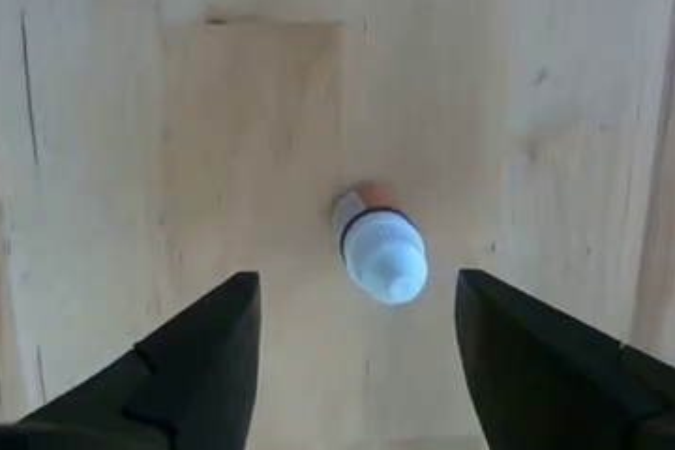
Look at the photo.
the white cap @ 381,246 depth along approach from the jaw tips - 2.1 cm
